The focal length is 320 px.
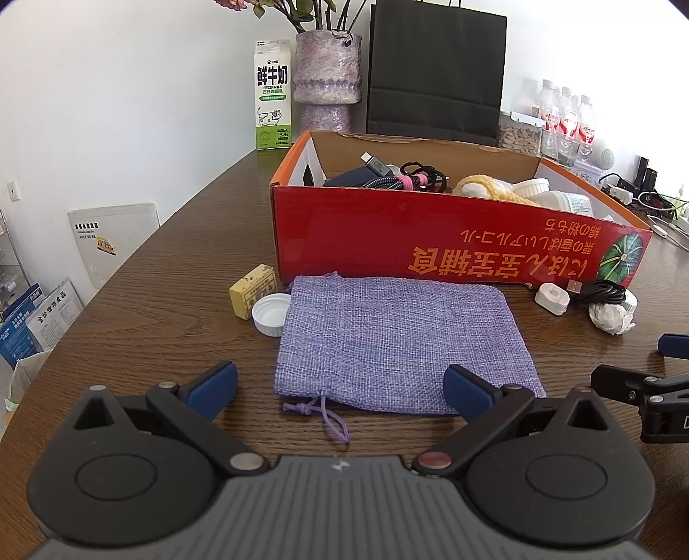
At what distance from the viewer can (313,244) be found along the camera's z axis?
0.646 ft

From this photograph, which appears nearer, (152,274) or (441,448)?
(441,448)

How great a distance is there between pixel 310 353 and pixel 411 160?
0.314m

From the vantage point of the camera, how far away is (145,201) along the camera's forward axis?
76.4cm

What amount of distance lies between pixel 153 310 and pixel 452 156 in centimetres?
37.1

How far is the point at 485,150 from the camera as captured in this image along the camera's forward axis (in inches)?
14.27

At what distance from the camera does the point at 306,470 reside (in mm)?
56

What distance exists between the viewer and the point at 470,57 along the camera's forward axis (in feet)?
1.453

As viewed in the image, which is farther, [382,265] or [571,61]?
[571,61]

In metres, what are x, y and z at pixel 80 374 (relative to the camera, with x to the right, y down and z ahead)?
(-0.160, 0.053, 0.143)

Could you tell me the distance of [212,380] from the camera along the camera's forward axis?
115 millimetres

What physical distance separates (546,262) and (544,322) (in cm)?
4.4

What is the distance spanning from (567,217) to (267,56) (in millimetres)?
574

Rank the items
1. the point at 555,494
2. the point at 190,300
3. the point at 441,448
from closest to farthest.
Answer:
the point at 555,494
the point at 441,448
the point at 190,300

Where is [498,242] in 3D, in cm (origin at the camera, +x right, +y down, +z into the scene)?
(10.3, -3.0, 19.3)

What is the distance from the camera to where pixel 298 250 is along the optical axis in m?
0.199

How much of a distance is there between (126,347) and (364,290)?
15.3 cm

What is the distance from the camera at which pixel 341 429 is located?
135mm

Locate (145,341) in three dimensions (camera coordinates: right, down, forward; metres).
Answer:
(-0.121, 0.033, 0.171)

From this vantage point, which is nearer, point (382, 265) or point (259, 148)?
point (382, 265)

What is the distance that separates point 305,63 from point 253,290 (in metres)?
0.499

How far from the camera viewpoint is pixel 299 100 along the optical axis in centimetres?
52.1

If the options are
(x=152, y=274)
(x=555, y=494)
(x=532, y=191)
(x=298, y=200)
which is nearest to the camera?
(x=555, y=494)
